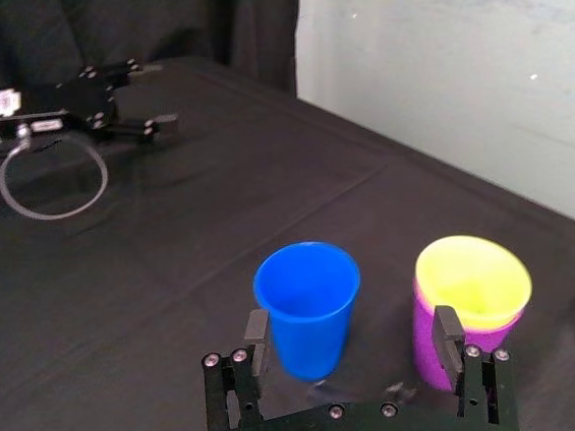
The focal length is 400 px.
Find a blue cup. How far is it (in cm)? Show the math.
Pixel: (307, 283)
Endpoints: (285, 367), (317, 242)
Apparent size = √((317 - 285)² + (367 - 242)²) = 129 px
True size ≈ 9.0 cm
Distance from the camera = focal length × true size / apparent size = 400 × 9.0 / 129 = 27.9 cm
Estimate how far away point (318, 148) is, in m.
0.535
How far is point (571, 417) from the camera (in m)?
0.258
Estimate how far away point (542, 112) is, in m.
0.642
